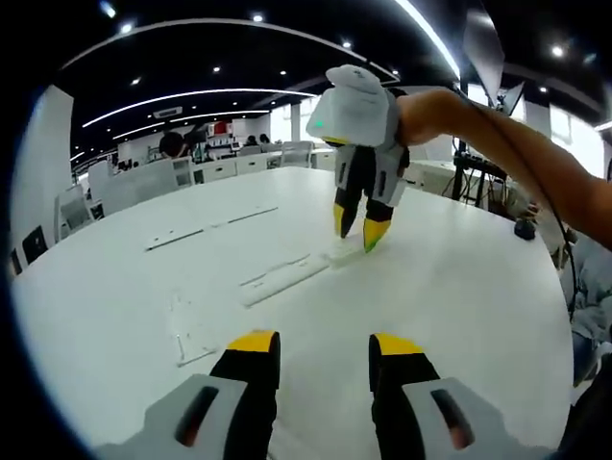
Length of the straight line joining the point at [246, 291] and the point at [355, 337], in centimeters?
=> 11.7 centimeters.
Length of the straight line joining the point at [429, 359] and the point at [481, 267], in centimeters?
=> 18.0 centimeters.
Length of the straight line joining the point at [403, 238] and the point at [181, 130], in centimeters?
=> 709.3 centimeters.
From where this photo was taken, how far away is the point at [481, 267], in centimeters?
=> 19.8 centimeters.
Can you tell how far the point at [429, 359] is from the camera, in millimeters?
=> 108 millimeters.
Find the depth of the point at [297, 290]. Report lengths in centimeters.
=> 19.8 centimeters.
